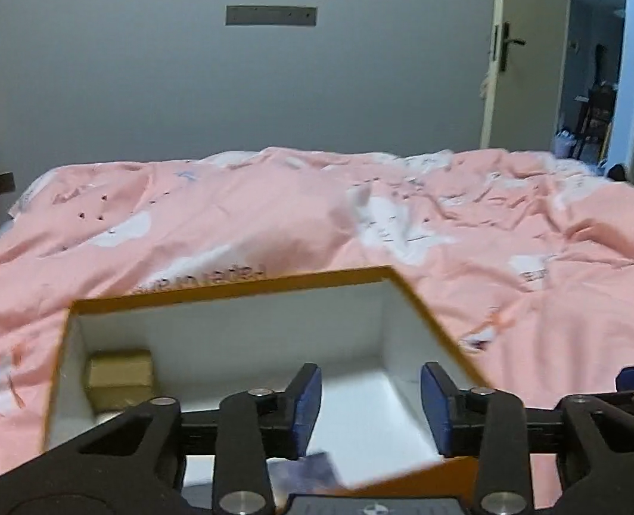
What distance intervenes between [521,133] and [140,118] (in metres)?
1.858

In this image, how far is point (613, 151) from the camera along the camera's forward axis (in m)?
2.847

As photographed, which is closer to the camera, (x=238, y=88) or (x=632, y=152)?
(x=238, y=88)

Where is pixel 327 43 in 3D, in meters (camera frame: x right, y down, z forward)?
(0.023, -0.978, 1.882)

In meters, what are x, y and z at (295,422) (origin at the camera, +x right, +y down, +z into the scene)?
(-0.006, 0.040, 0.103)

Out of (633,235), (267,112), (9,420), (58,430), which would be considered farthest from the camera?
(267,112)

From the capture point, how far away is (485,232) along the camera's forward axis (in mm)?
755

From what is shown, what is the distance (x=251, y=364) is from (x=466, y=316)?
9.56 inches

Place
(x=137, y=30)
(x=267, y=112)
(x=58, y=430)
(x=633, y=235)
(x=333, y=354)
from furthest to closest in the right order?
1. (x=267, y=112)
2. (x=137, y=30)
3. (x=633, y=235)
4. (x=333, y=354)
5. (x=58, y=430)

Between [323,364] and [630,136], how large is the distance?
3292 mm

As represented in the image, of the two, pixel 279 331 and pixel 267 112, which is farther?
pixel 267 112

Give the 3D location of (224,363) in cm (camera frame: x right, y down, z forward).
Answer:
(-8.8, 9.9, 40.7)

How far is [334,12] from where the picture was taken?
1830mm

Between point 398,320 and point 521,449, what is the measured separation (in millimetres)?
338

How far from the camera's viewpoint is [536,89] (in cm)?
203.3

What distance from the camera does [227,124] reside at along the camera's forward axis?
191.5cm

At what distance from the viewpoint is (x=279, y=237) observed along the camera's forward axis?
0.576 meters

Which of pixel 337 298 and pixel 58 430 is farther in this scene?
pixel 337 298

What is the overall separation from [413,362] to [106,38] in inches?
74.38

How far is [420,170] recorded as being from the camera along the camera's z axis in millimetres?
1124

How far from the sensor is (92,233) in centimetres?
67.3

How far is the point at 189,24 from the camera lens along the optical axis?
5.558 ft

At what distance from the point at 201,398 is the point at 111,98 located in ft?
5.725
